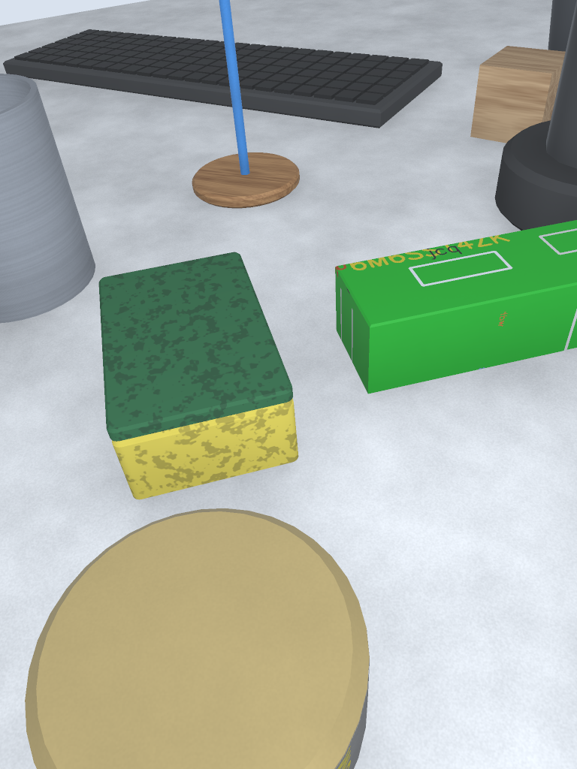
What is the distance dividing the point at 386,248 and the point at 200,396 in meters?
0.18

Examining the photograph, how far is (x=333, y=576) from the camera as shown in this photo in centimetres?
16.2

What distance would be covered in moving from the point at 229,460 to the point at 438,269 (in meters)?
0.12

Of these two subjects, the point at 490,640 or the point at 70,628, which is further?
the point at 490,640

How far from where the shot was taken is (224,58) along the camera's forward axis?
1.925 feet

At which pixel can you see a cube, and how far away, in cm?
[515, 91], 41.6 cm

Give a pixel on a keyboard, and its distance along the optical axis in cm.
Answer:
(260,73), 54.4 cm

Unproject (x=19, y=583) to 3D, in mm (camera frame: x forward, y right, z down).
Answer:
(206, -90, 67)

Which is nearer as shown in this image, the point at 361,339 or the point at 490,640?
the point at 490,640

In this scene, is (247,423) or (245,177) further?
(245,177)

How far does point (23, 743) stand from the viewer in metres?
0.17

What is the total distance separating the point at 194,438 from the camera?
0.21 m

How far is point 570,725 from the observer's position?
163mm

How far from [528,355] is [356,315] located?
0.263 ft

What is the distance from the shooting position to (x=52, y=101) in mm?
580

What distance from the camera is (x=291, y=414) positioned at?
0.22 metres

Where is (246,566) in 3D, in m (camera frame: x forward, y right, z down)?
(0.165, -0.011, 0.049)

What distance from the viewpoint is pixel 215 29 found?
73.9 cm

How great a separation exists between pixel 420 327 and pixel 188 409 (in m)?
0.10
